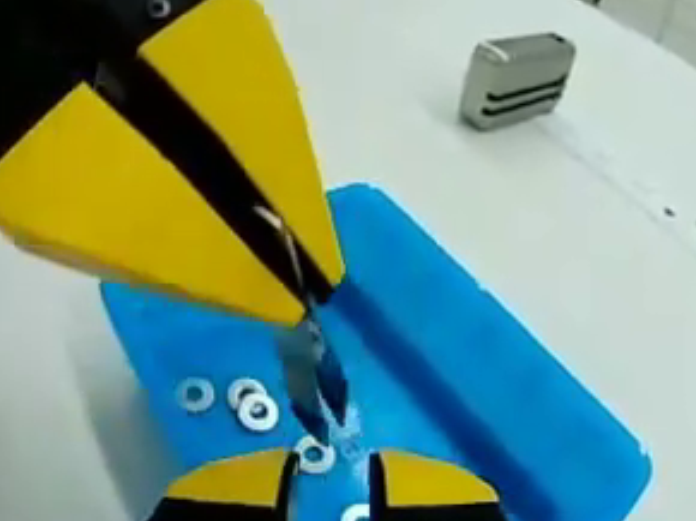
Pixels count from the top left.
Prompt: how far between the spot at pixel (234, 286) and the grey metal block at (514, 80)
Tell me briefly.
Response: Roughly 348 mm.

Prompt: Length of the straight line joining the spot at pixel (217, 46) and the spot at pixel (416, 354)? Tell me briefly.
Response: The distance is about 177 mm.

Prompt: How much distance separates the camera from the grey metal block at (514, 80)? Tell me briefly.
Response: It's 355 mm away.

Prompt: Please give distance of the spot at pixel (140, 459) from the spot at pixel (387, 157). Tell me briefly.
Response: About 243 mm apart.

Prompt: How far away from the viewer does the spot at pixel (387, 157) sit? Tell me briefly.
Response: It's 336 mm away.

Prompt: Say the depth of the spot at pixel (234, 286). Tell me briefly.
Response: I'd estimate 70 mm.

